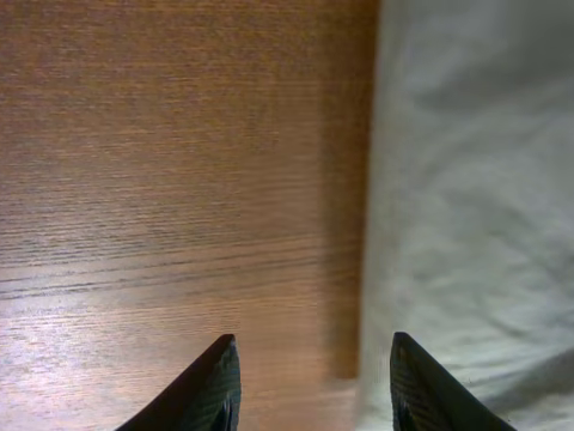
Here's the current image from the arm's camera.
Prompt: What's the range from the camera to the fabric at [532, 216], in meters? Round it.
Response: 0.22 m

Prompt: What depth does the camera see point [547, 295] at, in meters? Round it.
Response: 0.25 m

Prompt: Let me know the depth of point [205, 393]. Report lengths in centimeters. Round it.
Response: 7 cm

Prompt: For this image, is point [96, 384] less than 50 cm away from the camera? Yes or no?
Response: yes

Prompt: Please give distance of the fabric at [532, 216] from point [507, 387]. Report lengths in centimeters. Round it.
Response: 15 cm

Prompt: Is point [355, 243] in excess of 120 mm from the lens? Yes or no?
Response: yes

